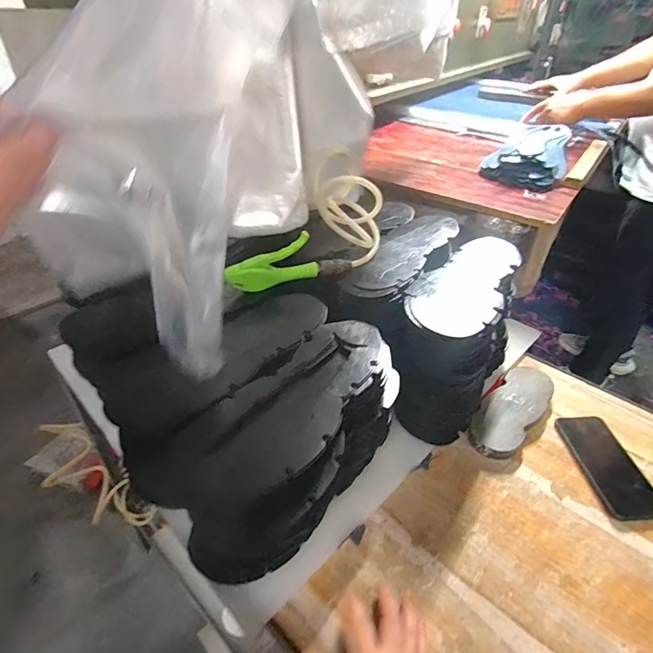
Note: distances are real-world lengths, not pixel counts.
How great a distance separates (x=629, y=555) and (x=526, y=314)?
69.38 inches

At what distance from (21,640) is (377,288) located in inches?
46.15

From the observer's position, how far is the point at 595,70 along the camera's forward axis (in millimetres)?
1307

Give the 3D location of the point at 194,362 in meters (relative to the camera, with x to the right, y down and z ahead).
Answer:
(-0.113, 0.031, 0.355)

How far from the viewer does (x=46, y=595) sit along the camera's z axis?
3.456 feet

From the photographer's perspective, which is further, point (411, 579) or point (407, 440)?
point (407, 440)

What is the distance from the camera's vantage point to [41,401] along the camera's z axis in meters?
1.49

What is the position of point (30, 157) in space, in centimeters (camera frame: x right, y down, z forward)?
(-16.2, -9.2, 22.7)

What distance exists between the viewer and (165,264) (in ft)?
1.08

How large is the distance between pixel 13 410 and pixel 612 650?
1.72 metres

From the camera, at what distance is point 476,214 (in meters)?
0.83

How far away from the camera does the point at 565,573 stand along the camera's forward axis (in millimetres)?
478

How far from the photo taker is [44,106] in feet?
0.75

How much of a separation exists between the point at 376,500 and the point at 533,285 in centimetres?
183.2

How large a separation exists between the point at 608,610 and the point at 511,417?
0.816 feet

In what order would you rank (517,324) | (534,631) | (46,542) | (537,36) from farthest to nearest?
1. (537,36)
2. (46,542)
3. (517,324)
4. (534,631)

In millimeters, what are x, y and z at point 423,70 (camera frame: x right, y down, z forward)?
(210, -553, 900)

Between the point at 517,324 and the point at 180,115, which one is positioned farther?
the point at 517,324

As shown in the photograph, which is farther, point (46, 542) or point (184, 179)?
point (46, 542)

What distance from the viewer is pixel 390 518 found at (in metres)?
0.52

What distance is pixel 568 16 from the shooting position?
7.100 feet

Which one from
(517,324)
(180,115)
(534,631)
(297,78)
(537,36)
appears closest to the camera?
(180,115)

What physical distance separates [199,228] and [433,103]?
1304 mm
